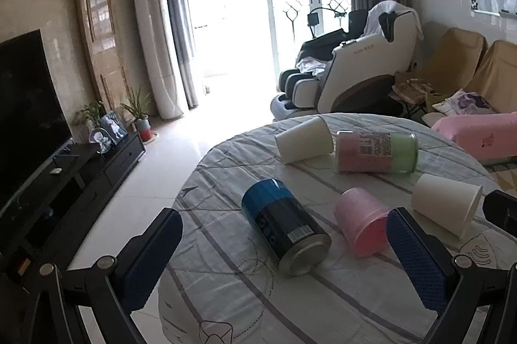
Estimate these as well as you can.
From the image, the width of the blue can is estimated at 5.6 centimeters.
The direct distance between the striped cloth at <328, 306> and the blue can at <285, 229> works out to 9.4 centimeters.
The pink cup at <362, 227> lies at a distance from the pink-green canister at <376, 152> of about 15.4 centimeters.
